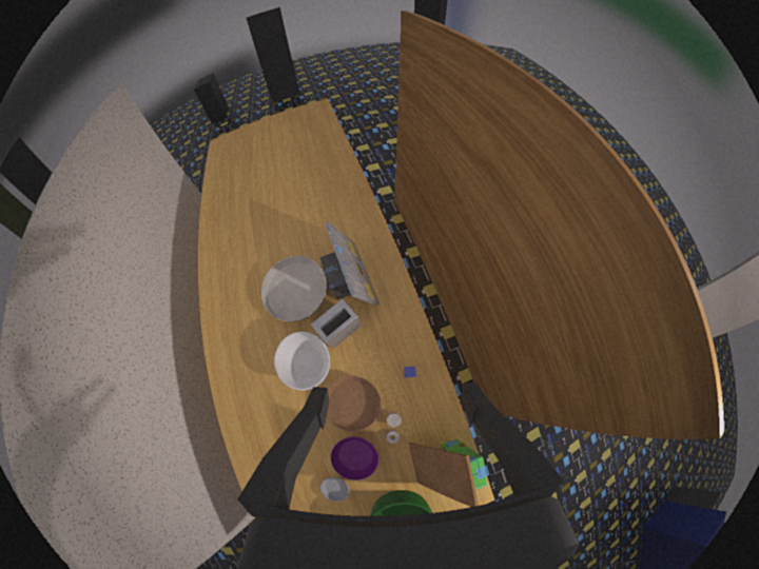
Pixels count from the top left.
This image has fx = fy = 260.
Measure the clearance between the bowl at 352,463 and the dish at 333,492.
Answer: ~2cm
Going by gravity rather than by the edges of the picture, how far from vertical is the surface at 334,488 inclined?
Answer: ~90°
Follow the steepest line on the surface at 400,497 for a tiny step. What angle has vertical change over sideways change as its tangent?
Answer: ~89°
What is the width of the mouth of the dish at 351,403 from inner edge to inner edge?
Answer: ~11cm
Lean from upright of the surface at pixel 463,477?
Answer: ~22°
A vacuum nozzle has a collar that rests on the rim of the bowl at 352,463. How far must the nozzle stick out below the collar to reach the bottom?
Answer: ~3cm
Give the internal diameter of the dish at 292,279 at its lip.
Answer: ~15cm
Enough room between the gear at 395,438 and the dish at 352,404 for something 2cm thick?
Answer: yep
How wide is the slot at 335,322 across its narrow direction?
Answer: ~2cm
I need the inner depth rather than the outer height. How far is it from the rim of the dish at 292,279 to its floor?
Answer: ~2cm
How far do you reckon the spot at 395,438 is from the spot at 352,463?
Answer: ~10cm
